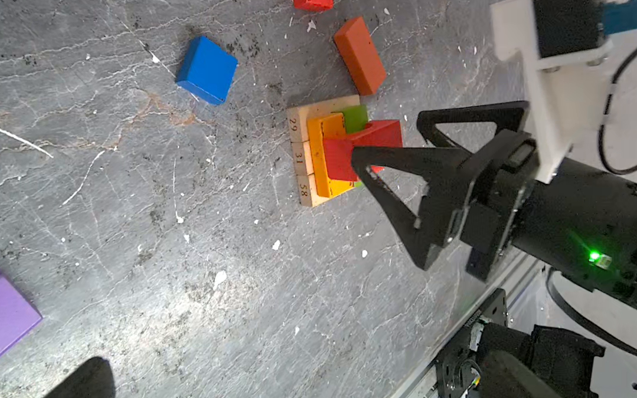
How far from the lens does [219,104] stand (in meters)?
0.25

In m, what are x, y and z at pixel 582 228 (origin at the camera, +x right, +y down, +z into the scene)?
(0.132, 0.013, 0.209)

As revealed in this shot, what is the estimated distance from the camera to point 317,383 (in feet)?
1.18

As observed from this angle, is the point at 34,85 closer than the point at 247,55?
Yes

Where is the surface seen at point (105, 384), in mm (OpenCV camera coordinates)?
(-51, 41, 98)

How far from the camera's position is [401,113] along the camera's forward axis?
0.42 metres

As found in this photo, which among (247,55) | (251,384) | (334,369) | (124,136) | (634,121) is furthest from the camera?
(634,121)

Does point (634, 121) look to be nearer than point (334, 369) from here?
No

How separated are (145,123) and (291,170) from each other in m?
0.12

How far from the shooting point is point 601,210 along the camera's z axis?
207 mm

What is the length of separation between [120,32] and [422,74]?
0.33 meters

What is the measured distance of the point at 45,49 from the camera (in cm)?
18.7

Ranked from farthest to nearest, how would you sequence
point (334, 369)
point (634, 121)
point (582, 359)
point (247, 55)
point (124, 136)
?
point (634, 121), point (582, 359), point (334, 369), point (247, 55), point (124, 136)

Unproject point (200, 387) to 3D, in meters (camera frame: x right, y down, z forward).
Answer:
(-0.080, 0.116, 0.275)

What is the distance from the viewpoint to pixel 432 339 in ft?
1.65

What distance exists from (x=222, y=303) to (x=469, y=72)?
0.43 meters

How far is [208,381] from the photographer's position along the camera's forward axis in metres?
0.28

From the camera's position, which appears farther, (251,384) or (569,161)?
(251,384)

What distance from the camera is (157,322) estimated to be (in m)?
0.25

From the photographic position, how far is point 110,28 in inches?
8.13

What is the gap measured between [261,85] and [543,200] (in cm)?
19.2

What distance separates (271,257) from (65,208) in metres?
0.15

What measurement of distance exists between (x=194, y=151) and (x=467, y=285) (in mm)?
442
